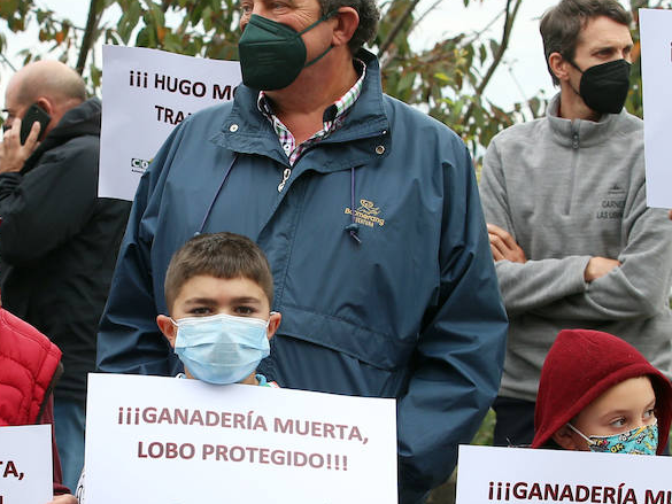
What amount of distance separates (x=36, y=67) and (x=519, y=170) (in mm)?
2004

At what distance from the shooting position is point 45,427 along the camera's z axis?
299cm

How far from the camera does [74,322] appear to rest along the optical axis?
17.5ft

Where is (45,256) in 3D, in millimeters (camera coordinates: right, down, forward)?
(-1030, 15, 5279)

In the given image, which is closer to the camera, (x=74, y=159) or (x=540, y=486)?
(x=540, y=486)

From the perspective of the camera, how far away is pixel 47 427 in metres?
3.01

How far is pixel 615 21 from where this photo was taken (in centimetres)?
434

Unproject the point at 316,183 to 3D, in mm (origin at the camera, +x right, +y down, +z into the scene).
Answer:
(-43, -148, 3271)

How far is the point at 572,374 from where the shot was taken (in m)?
3.25

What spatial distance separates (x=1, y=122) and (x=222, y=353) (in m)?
4.33

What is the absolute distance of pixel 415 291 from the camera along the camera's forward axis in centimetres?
325

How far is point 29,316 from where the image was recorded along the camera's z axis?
211 inches

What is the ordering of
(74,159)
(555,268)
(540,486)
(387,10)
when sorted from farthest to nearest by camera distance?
(387,10), (74,159), (555,268), (540,486)

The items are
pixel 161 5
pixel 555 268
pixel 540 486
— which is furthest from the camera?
pixel 161 5

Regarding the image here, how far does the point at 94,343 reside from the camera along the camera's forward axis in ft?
17.9

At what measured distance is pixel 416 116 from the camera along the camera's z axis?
3.41m

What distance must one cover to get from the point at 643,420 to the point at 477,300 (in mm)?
437

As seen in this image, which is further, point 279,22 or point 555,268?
point 555,268

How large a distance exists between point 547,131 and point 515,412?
0.82 m

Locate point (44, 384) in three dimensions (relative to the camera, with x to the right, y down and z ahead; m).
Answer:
(-0.63, 0.29, 3.22)

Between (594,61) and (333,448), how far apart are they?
1.87 m

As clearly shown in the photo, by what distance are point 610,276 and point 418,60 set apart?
337 cm

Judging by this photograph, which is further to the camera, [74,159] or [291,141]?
[74,159]
